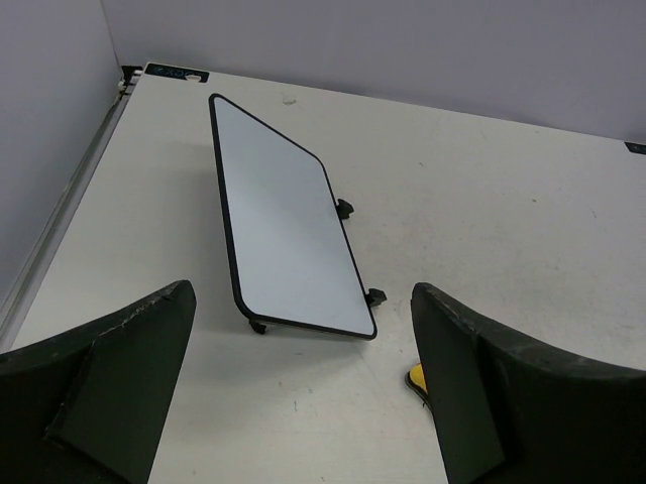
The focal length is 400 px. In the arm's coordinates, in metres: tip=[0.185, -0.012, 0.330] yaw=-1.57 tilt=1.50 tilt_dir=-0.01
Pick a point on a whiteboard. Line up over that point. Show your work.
Whiteboard: pixel (295, 274)
Going straight down, the gripper lands at: (254, 439)
Offset right in the image ≈ 0.024 m
Offset up in the image ≈ 0.140 m
Image right, in the arm's axes = (cos(yaw), sin(yaw)) = (cos(-1.57), sin(-1.57)) = (0.001, -1.000)
Image up, in the arm's axes = (-sin(yaw), cos(yaw)) = (1.000, 0.001)
Move = offset right * image right + offset up * image up = 0.024 * (0.001, -1.000) + 0.140 * (1.000, 0.001) = (0.140, -0.024) m
Goal = tip + move = (0.185, -0.012) + (0.140, -0.024) = (0.325, -0.036) m
Length of the move = sqrt(0.140^2 + (-0.024)^2) = 0.142 m
Lined up before moving (within 0.02 m)? 0.142 >= 0.02, so no
